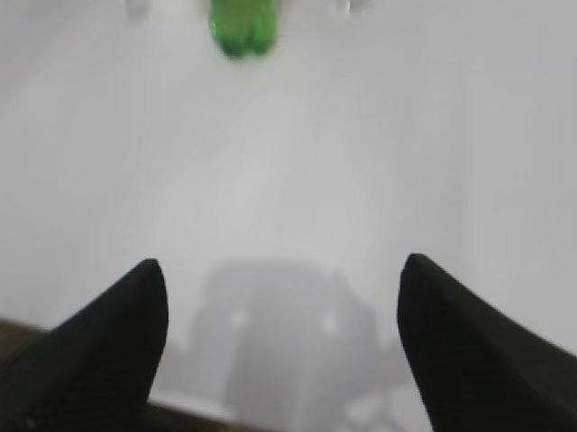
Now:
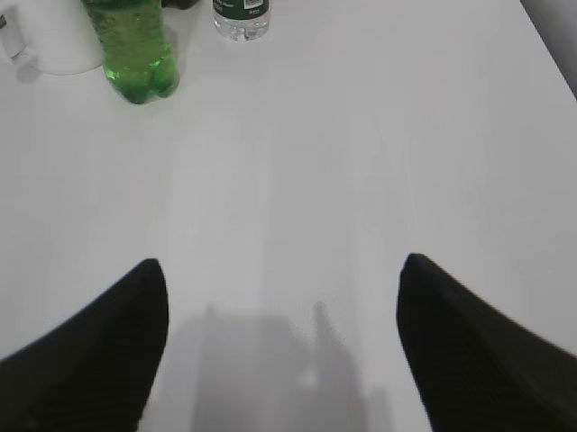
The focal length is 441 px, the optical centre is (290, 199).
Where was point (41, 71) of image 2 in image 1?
[150, 11]
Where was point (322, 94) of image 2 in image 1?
[416, 81]
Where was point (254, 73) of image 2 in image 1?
[351, 48]
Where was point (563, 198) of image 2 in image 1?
out of view
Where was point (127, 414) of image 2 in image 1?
on the gripper
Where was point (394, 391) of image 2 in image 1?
hidden
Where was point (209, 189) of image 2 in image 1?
[285, 158]
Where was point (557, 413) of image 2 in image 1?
on the gripper
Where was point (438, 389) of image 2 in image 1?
on the gripper
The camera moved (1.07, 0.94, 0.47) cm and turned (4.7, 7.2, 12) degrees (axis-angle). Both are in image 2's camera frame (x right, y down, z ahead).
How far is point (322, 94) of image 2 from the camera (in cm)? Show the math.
Match in image 1: (416, 81)
Lens distortion: small
With the camera's turn undone = (416, 81) rotated by (-4.7, -7.2, -12) degrees = (334, 104)
Disparity in x = 334 - 322 = 12 px
Pixels from centre = 334 - 290 = 44 px
Depth = (focal length × move right - pixels from centre × move ahead) / disparity = (441 × 1.07 - 44 × 0.47) / 12 = (471.87 - 20.68) / 12 = 451.19 / 12 = 37.6 cm
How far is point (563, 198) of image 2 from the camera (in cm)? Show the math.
Match in image 1: out of view, so can't triangulate
Depth ≈ 32.9 cm
